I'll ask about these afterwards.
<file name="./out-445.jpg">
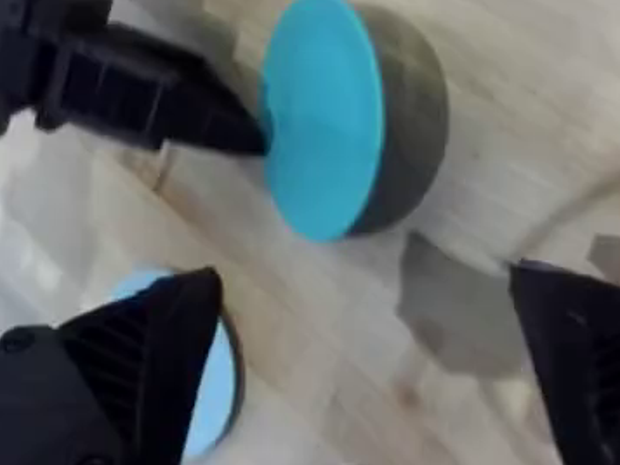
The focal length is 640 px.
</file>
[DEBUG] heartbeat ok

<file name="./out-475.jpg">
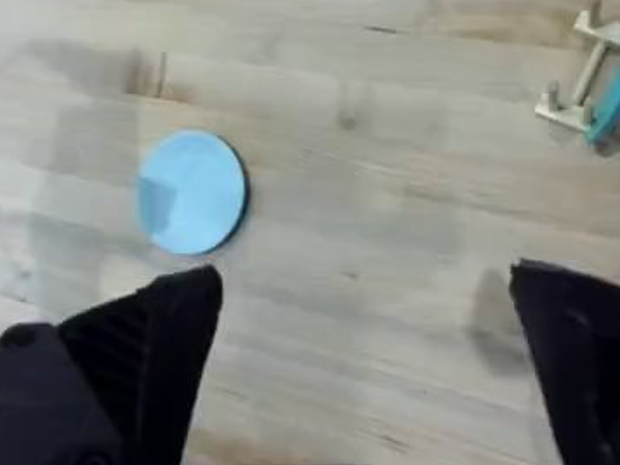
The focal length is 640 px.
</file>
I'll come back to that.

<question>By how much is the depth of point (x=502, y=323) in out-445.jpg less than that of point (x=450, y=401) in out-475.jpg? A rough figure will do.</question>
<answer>0.21 metres</answer>
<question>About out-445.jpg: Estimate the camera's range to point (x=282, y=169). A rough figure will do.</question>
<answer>approx. 0.33 metres</answer>
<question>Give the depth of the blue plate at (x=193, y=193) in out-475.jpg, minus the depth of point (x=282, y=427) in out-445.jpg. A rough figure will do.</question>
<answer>0.24 metres</answer>
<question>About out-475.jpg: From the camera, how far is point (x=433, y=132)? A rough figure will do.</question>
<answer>approx. 0.52 metres</answer>
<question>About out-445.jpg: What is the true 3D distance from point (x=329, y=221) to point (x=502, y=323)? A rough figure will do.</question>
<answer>approx. 0.09 metres</answer>
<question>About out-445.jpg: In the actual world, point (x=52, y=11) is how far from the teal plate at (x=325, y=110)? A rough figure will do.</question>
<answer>approx. 0.12 metres</answer>
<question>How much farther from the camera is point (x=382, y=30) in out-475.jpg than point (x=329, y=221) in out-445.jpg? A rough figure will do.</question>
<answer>0.24 metres</answer>
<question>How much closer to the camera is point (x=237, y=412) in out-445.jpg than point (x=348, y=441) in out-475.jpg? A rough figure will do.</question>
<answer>0.16 metres</answer>
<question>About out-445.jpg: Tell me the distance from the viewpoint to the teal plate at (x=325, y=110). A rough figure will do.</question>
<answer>approx. 0.29 metres</answer>
